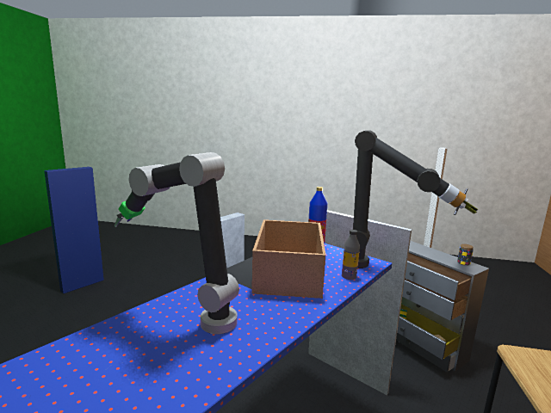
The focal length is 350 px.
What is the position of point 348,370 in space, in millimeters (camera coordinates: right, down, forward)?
(435, 980, 2092)

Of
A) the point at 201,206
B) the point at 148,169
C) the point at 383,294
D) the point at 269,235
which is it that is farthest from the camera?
the point at 383,294

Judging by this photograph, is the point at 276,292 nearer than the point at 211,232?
No

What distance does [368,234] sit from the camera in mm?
1539

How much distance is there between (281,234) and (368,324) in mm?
793

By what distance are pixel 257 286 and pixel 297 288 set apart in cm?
14.5

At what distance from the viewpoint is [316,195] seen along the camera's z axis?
65.85 inches

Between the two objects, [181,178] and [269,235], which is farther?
[269,235]

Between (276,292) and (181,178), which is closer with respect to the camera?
(181,178)

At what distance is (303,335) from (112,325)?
1.922ft

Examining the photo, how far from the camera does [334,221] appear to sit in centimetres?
196.8

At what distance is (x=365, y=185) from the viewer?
1466mm

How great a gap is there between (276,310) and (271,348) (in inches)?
8.02

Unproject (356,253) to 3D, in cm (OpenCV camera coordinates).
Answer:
(32.7, 18.8, 140.6)

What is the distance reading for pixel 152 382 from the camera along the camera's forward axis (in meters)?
0.855

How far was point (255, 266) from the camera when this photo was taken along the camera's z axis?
1262 millimetres

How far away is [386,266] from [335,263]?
0.759 feet

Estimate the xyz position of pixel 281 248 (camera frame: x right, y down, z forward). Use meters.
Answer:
(0.026, 0.195, 1.633)

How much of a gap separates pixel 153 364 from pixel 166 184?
1.624ft

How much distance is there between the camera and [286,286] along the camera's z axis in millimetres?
1274

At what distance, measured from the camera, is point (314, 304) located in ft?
4.056

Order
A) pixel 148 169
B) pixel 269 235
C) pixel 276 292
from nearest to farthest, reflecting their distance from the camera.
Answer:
pixel 148 169 → pixel 276 292 → pixel 269 235

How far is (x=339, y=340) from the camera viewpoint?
209.3 centimetres
